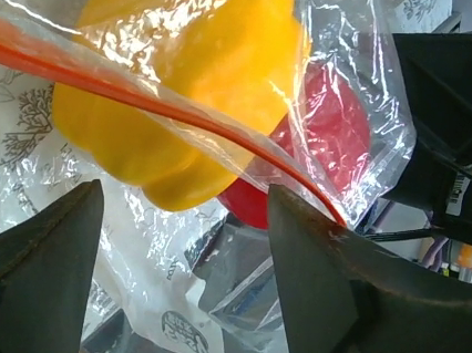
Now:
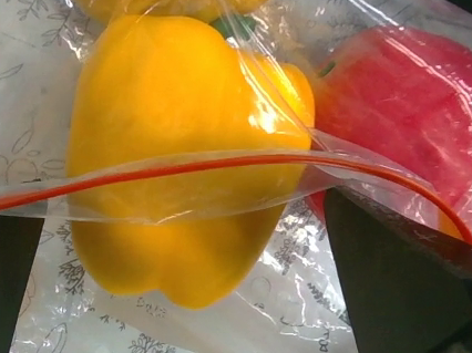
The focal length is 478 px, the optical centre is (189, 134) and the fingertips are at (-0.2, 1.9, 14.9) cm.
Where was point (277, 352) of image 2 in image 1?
[141, 271]
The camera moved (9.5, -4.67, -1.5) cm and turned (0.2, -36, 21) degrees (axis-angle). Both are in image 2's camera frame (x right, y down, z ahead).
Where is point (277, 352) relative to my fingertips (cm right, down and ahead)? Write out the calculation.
In image 1: (141, 271)
Lens distortion: small
With the camera's turn undone = (141, 271) rotated by (-0.2, 36, -21) degrees = (529, 245)
Disparity in x = 529 - 277 = 252 px
Pixels from centre = 529 - 189 = 340 px
Depth = (focal length * move right - pixels from centre * move ahead) / disparity = (478 * 9.5 - 340 * (-1.5)) / 252 = (4541 - (-510)) / 252 = 5051 / 252 = 20.0 cm
Right of the camera = (x - centre x) * depth / focal length = (277 - 189) * 20.0 / 478 = 3.7 cm
Down from the camera = (y - centre y) * depth / focal length = (352 - 134) * 20.0 / 478 = 9.1 cm
Offset = (right, down, depth) - fingertips = (3.7, 9.1, 20.0) - (-0.2, 1.9, 14.9) = (3.9, 7.2, 5.1) cm
Is that point where the fingertips would close? no
